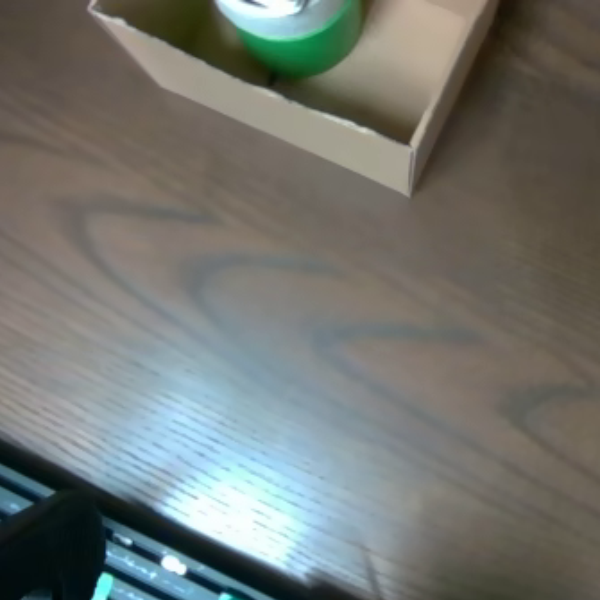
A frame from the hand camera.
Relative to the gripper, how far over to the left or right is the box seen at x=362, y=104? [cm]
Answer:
Should be 1.1 centimeters left.
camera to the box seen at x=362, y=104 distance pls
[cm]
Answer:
It's roughly 39.5 centimeters from the lens.
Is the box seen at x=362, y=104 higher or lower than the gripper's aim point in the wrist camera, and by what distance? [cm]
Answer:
4.1 centimeters up.
